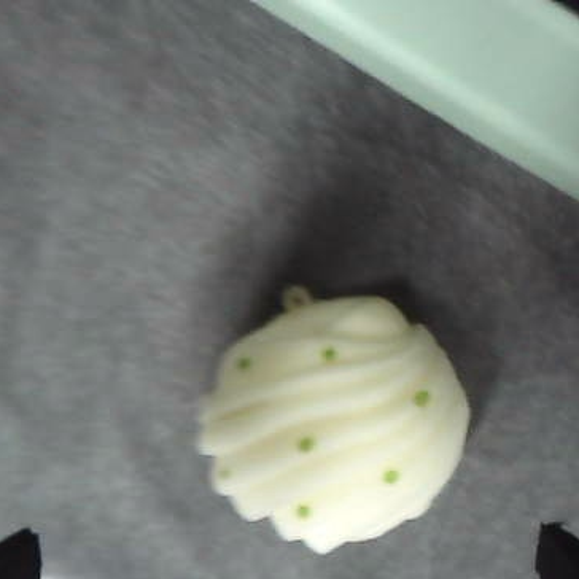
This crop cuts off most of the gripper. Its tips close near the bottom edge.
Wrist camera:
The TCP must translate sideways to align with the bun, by 0.8cm right.
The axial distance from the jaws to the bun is 2.7cm.
